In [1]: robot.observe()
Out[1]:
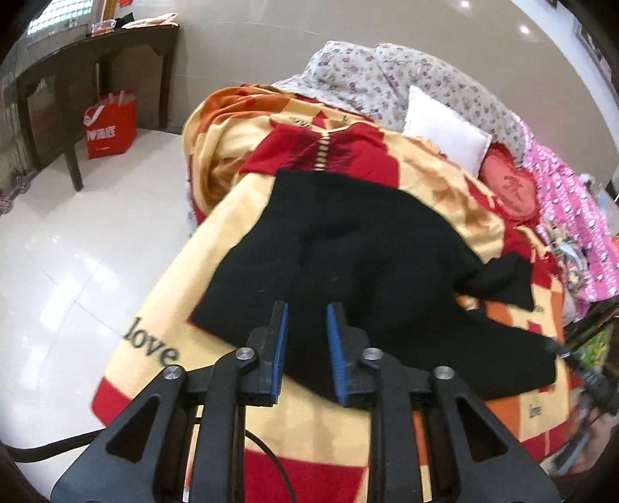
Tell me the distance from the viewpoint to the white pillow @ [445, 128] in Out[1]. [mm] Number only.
691
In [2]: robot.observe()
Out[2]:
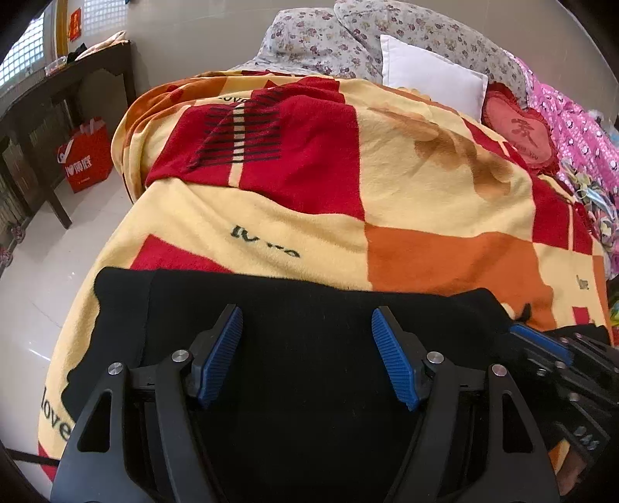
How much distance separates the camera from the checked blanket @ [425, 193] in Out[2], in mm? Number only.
219
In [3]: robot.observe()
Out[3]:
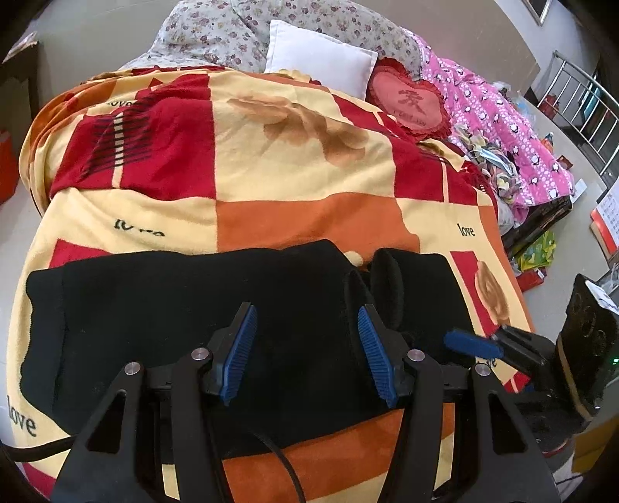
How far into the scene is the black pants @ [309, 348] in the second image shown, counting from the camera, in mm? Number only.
111
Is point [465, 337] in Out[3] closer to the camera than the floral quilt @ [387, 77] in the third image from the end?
yep
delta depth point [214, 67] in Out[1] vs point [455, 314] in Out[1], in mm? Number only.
814
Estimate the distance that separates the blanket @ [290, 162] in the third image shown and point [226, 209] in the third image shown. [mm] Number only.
103
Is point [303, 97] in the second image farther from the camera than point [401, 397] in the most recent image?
yep
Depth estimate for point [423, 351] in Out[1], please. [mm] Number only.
196
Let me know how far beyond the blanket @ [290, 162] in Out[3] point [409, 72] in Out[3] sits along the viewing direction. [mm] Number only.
486
